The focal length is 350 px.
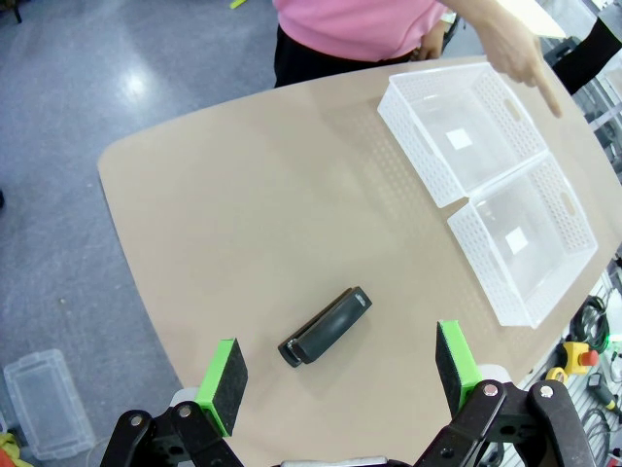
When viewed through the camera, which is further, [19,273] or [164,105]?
[164,105]

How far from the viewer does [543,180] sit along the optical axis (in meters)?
0.589

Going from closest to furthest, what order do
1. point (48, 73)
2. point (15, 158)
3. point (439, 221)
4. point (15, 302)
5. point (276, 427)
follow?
point (276, 427)
point (439, 221)
point (15, 302)
point (15, 158)
point (48, 73)

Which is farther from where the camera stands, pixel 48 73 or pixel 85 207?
pixel 48 73

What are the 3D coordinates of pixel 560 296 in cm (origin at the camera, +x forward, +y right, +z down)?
(45.8, 39.5, 9.1)

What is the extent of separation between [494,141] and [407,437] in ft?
1.811

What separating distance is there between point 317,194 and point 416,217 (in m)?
0.155

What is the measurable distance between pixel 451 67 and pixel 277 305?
1.633 ft

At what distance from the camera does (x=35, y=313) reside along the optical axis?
1.034 meters

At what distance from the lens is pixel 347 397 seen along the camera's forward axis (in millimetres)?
406

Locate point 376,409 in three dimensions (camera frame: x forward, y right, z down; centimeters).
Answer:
(41.0, 8.3, 21.7)

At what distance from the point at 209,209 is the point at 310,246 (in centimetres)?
13.8

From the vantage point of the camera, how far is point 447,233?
20.41 inches

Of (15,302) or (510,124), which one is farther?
(15,302)

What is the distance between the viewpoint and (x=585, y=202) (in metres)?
0.669

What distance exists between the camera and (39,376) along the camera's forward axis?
96.9 cm

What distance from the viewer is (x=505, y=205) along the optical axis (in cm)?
57.1

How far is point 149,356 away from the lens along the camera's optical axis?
1122mm

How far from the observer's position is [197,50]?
1.603 meters

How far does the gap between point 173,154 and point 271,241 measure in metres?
0.179

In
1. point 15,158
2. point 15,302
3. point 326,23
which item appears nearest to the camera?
point 326,23

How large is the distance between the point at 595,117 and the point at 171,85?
2828 millimetres

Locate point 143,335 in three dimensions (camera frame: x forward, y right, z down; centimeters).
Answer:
(113.9, -60.5, 34.6)
